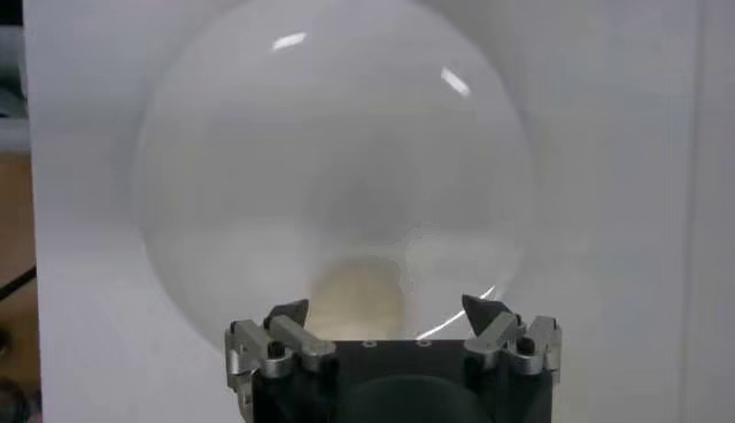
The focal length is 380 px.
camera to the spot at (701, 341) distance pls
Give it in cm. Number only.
39.0

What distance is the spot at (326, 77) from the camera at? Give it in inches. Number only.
12.0

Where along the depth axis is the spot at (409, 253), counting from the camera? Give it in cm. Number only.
32.9

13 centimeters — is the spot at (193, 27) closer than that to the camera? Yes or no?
No

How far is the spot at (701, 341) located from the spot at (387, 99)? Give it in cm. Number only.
40.7

